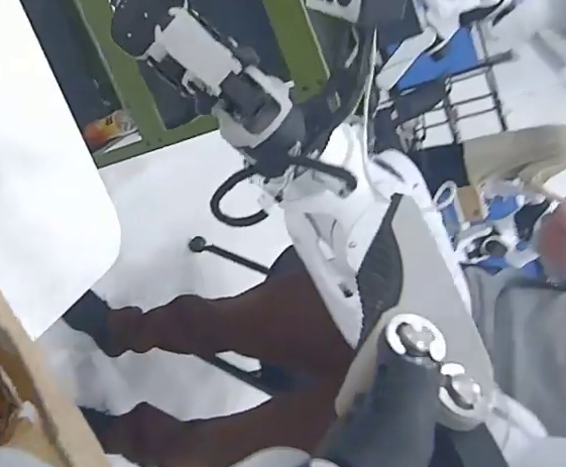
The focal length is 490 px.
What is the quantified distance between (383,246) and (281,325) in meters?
0.864

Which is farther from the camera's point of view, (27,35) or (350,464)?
(27,35)

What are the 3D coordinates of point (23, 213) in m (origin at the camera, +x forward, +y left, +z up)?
(0.406, 0.235, 0.015)

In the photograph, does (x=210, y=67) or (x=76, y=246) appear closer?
(x=210, y=67)

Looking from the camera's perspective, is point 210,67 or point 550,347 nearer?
point 210,67

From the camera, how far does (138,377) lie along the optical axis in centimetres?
137.3

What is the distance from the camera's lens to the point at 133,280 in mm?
1440

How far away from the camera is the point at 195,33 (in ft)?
0.902

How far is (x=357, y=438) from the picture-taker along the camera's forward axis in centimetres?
7.7

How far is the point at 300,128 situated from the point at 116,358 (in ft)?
3.791

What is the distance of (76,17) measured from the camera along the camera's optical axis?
3.760ft

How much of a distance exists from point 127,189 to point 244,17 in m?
0.644

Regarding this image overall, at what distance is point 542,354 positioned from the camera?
31.52 inches

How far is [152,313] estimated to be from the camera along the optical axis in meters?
1.160

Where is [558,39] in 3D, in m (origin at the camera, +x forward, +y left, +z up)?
(5.662, -2.878, 2.050)

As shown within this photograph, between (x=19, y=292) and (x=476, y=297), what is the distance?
2.440ft

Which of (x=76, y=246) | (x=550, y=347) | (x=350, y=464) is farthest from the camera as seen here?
(x=550, y=347)

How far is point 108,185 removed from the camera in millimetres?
1397

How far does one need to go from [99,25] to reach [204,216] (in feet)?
3.734

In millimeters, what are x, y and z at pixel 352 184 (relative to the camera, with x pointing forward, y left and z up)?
(353, -46, 34)

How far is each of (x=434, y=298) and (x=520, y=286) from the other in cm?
87.9

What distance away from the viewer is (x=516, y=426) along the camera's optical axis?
1.901 feet

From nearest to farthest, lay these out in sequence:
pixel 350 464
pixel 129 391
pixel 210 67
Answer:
pixel 350 464 < pixel 210 67 < pixel 129 391
